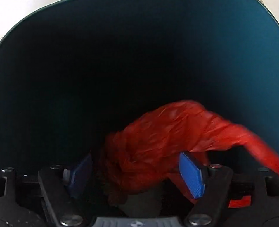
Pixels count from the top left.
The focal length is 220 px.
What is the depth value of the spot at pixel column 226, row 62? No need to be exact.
~20 centimeters

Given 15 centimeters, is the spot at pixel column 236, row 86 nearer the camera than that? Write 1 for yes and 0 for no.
0

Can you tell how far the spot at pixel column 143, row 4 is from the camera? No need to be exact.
~15 centimeters

